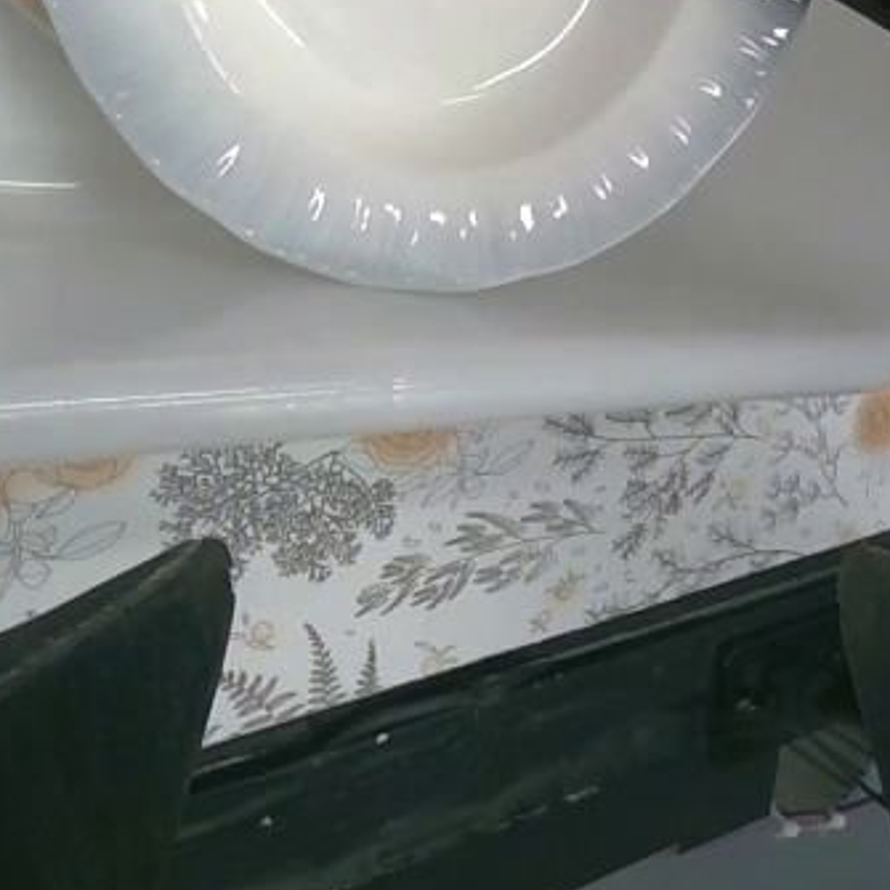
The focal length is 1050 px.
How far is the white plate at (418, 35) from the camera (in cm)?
23.3
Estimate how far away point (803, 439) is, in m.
0.486
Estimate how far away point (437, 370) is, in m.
0.224
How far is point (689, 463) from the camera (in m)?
0.450
